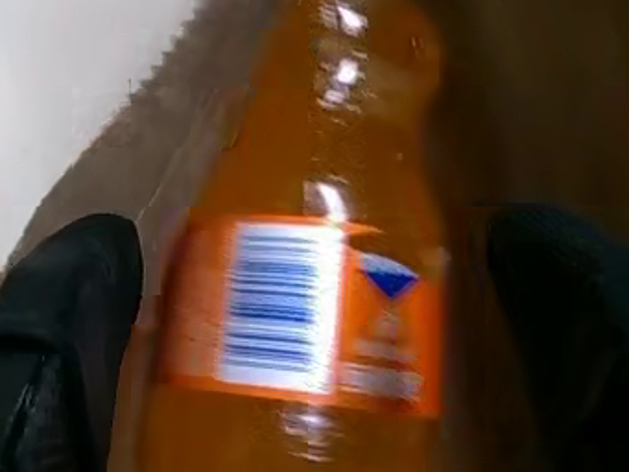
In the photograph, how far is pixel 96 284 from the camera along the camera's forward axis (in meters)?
0.079

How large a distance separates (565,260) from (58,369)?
0.055 meters

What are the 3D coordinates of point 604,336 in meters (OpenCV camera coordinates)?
(0.028, 0.010, 0.074)

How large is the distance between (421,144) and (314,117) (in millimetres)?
23

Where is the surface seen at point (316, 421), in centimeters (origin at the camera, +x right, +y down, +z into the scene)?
(0.0, 2.9, 11.7)

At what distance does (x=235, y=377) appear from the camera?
0.384ft

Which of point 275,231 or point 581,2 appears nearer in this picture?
point 275,231

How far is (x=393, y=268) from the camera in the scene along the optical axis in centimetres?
12.7

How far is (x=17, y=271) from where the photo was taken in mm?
76

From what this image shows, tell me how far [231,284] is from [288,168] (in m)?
0.024

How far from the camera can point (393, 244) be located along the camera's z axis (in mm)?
129

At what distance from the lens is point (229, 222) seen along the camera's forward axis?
126 mm

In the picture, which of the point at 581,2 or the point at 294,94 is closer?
the point at 294,94

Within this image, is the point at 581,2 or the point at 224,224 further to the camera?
the point at 581,2

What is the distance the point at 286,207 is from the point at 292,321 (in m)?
0.020

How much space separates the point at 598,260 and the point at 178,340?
6.9 cm

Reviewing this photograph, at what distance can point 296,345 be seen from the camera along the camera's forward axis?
0.388 feet

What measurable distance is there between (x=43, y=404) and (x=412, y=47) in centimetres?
10.8

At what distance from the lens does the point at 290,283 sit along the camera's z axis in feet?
0.397

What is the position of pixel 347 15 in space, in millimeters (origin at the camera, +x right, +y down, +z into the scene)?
(6, -43, 141)

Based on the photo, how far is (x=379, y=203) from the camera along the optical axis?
0.131 metres
